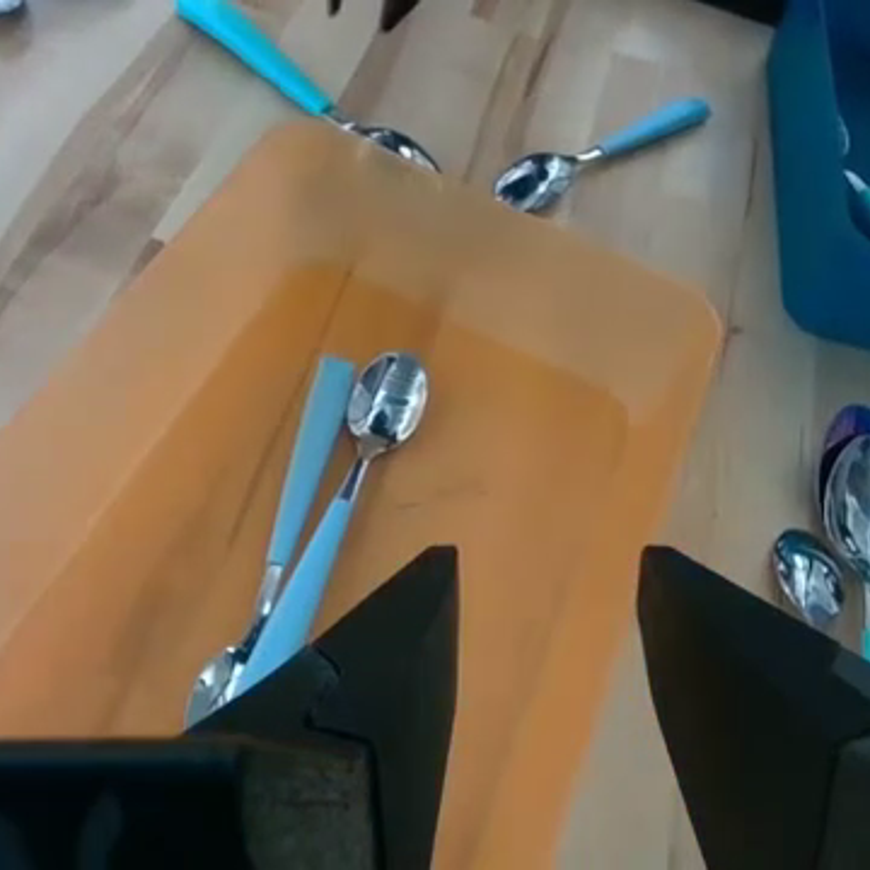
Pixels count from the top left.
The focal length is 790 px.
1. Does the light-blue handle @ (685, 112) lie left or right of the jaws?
Right.
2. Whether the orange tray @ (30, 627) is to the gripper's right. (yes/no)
No.
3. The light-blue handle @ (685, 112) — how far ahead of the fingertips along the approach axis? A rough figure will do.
38 centimetres.
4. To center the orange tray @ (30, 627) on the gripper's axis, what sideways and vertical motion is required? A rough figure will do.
Left by 16 centimetres; down by 9 centimetres.
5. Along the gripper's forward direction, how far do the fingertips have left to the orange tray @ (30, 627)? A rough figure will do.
13 centimetres.
